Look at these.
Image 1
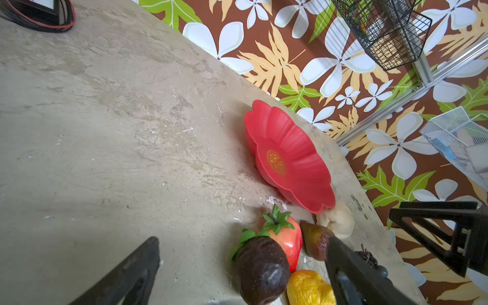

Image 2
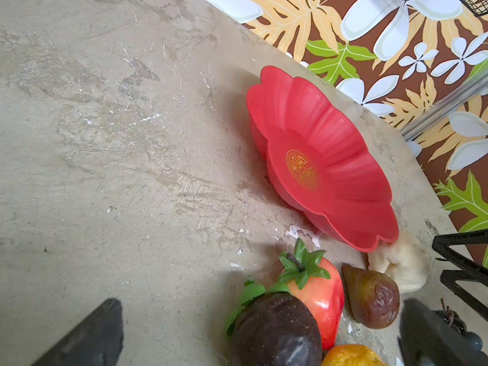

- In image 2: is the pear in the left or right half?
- right
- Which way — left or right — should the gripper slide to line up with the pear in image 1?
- right
